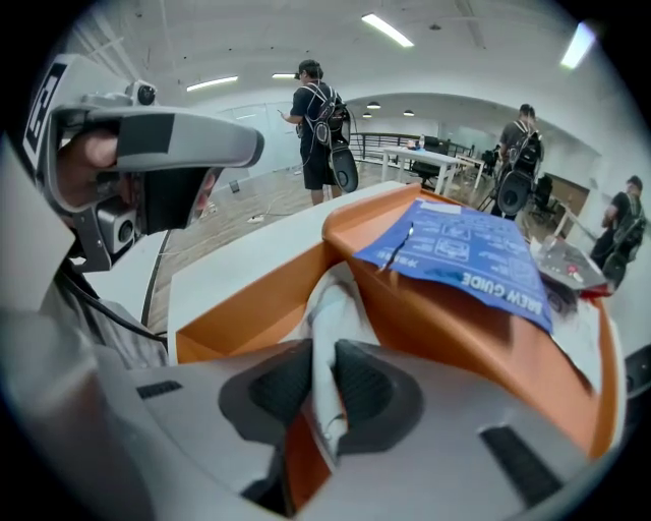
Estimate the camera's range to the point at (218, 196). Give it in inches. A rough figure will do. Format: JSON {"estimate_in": 129}
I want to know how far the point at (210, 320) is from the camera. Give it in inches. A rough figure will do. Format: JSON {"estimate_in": 3}
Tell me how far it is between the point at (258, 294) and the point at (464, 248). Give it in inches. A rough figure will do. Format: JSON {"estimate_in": 5}
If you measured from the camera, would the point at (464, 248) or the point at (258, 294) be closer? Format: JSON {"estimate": "point at (464, 248)"}
